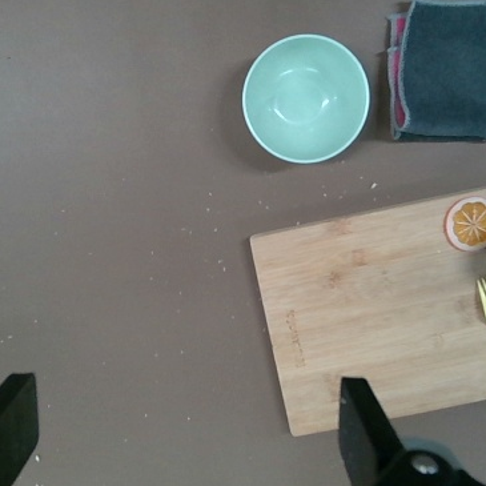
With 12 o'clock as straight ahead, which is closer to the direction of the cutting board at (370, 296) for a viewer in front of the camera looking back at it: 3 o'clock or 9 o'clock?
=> 9 o'clock
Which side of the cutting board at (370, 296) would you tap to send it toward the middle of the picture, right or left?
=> right
